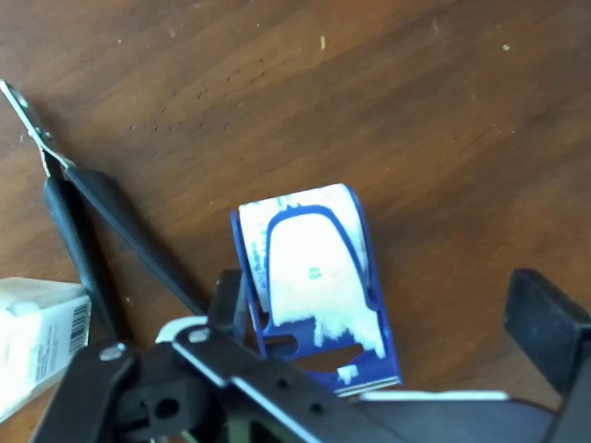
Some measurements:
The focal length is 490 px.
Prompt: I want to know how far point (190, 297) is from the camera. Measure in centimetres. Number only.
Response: 22.8

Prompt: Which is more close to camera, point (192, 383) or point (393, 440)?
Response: point (393, 440)

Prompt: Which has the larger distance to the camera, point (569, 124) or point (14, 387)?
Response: point (569, 124)

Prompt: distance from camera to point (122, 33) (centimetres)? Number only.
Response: 24.4

